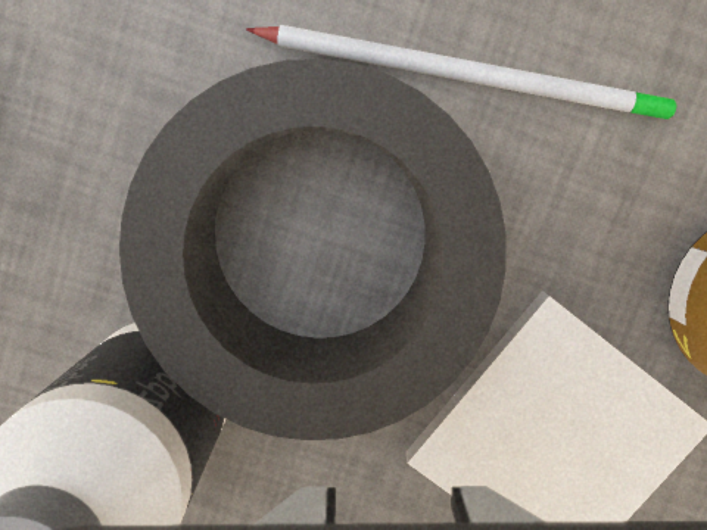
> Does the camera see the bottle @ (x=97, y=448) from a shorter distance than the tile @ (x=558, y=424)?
yes
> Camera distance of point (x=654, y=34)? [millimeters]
around 231 millimeters
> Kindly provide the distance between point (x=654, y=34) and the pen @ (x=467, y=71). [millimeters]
around 67 millimeters
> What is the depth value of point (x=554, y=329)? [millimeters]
around 240 millimeters
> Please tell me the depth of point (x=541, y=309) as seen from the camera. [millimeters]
around 239 millimeters
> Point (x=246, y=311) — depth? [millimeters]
around 244 millimeters
